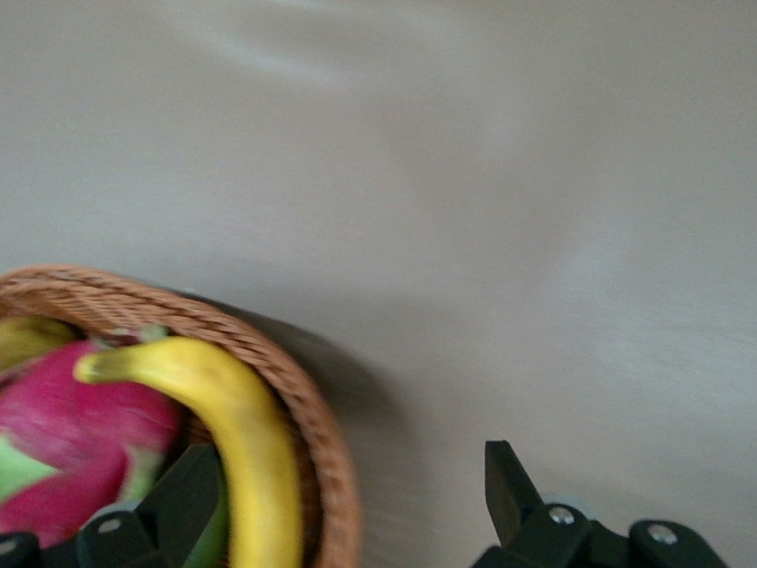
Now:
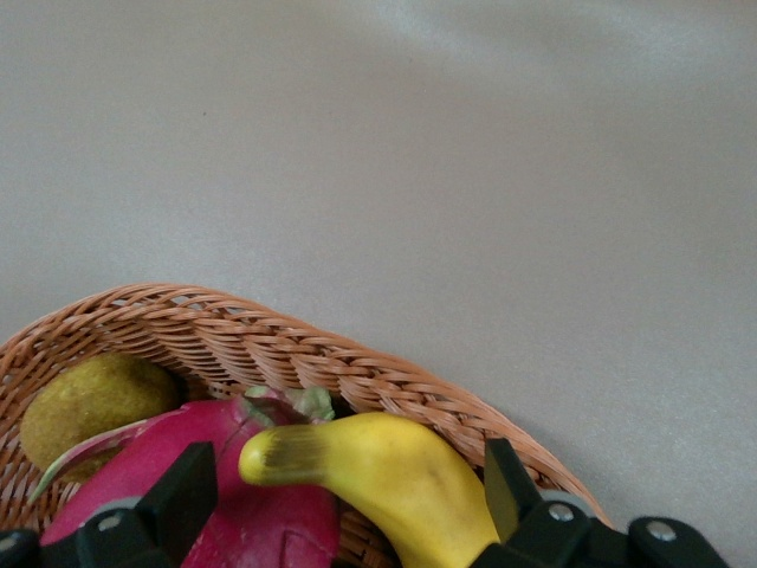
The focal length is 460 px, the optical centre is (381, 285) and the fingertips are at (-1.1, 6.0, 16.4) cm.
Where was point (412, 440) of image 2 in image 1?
[194, 351]
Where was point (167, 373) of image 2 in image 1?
[66, 325]
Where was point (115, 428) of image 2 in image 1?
[16, 364]
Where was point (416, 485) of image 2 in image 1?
[198, 377]
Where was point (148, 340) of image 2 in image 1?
[45, 304]
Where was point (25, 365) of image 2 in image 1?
out of view
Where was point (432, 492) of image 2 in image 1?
[209, 381]
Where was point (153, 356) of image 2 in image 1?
[53, 315]
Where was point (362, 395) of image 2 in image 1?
[182, 327]
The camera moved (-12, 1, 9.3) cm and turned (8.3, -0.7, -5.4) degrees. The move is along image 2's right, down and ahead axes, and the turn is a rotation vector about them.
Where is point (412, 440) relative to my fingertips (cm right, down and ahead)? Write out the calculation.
Same point in image 1: (194, 351)
Lens distortion: small
Without the rotation = (194, 351) rotated by (-8.3, 0.7, 5.4) degrees = (186, 402)
Shift in x = 186 - 412 = -226 px
Pixels from centre = 186 - 381 = -195 px
Depth = (focal length · move right - pixels from centre · move ahead) / shift = (460 · (-12) - (-195) · 9.3) / (-226) = (-5520 - (-1813.5)) / (-226) = -3706.5 / (-226) = 16.4 cm
Right of the camera = (x - centre x) · depth / focal length = (412 - 381) · 16.4 / 460 = 1.1 cm
Down from the camera = (y - centre y) · depth / focal length = (440 - 285) · 16.4 / 460 = 5.5 cm
Offset = (right, down, depth) - fingertips = (1.1, 5.5, 16.4) - (-1.1, 6.0, 16.4) = (2.2, -0.5, 0.0) cm
Would closing now pinch that exact spot? maybe
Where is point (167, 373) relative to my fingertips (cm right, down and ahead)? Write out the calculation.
Same point in image 1: (66, 325)
Lens distortion: small
Without the rotation = (66, 325) rotated by (-8.3, 0.7, 5.4) degrees = (63, 362)
Shift in x = 63 - 167 = -104 px
Pixels from centre = 63 - 381 = -318 px
Depth = (focal length · move right - pixels from centre · move ahead) / shift = (460 · (-12) - (-318) · 9.3) / (-104) = (-5520 - (-2957.4)) / (-104) = -2562.6 / (-104) = 24.6 cm
Right of the camera ≈ -11.6 cm
Down from the camera ≈ 4.7 cm
Offset = (right, down, depth) - fingertips = (-11.6, 4.7, 24.6) - (-1.1, 6.0, 16.4) = (-10.5, -1.3, 8.2) cm
Would closing now pinch that exact spot? no
